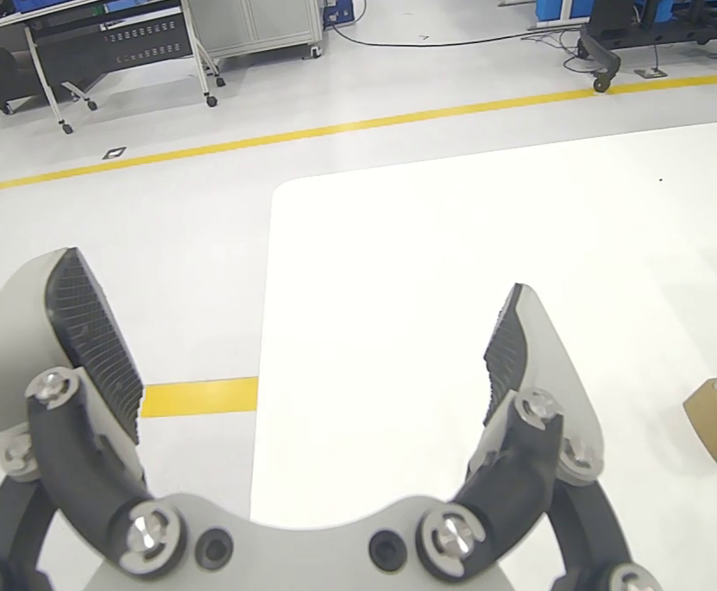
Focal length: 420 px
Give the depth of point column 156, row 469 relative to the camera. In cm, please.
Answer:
102.1 cm from the camera.
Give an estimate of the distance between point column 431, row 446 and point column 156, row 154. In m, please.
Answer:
roughly 2.398 m
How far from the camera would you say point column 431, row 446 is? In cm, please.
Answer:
It's 28.8 cm away.
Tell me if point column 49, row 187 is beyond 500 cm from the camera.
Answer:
no
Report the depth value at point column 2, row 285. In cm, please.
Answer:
Maybe 157.2 cm.
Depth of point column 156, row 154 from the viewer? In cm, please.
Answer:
The depth is 216.5 cm.
